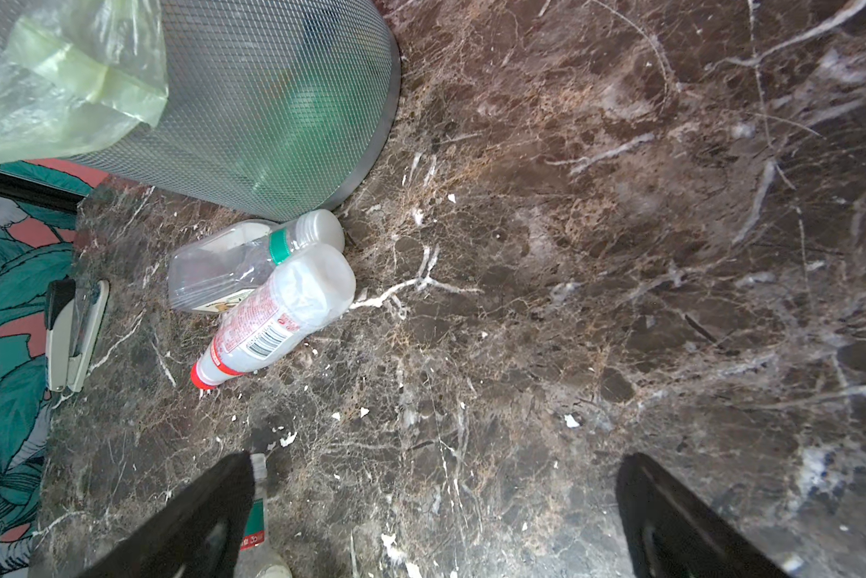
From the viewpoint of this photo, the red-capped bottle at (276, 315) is 26.0 cm away.
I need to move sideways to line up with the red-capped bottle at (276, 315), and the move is 10.8 cm to the left.
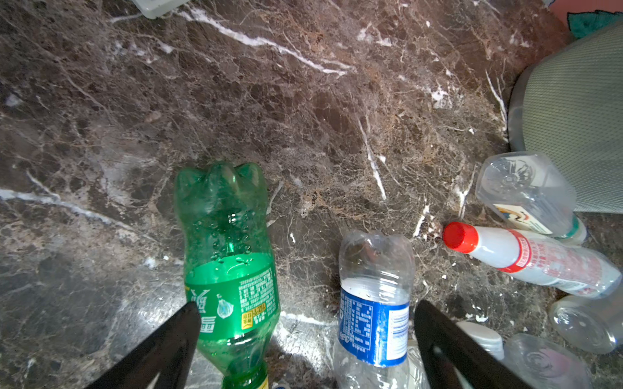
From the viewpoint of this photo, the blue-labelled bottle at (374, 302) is 16.7 cm away.
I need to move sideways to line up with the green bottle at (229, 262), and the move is 4.5 cm to the left.
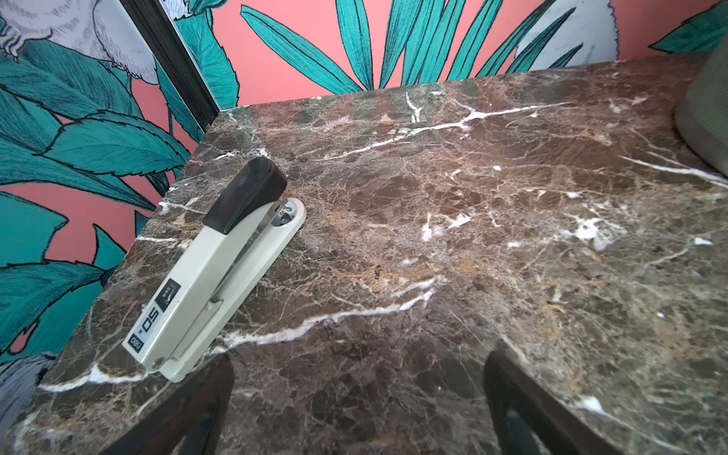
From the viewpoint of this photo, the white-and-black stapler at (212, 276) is 17.2 cm away.
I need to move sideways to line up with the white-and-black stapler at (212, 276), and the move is 9.5 cm to the left.
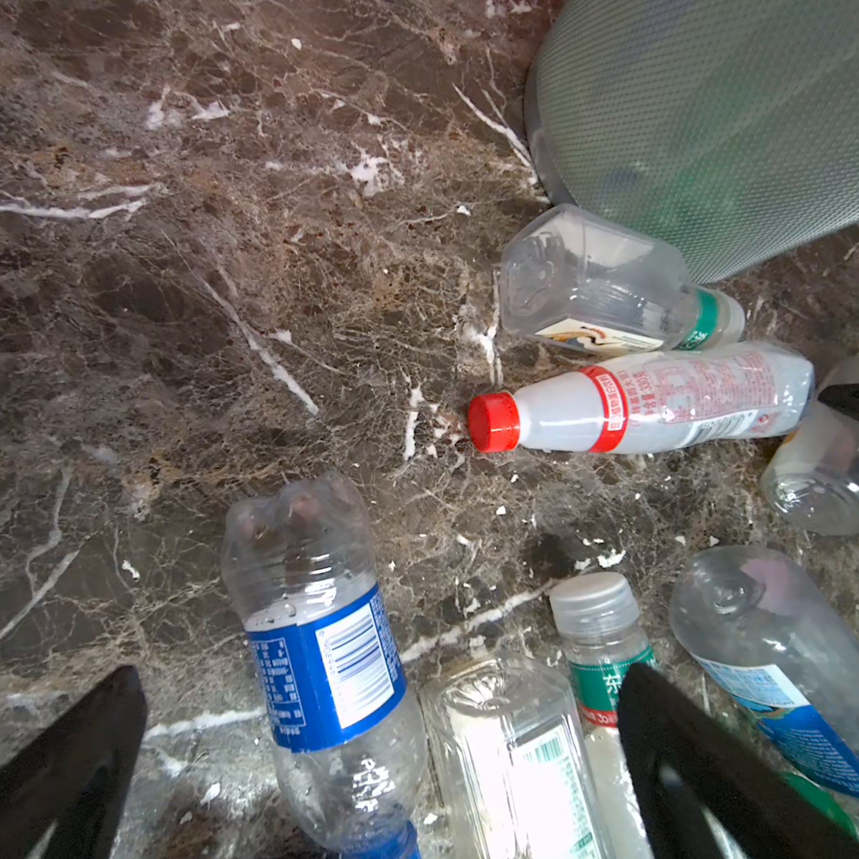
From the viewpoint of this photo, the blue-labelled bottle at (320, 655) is 17.6 cm away.
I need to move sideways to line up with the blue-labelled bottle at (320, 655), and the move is 1.9 cm to the left.
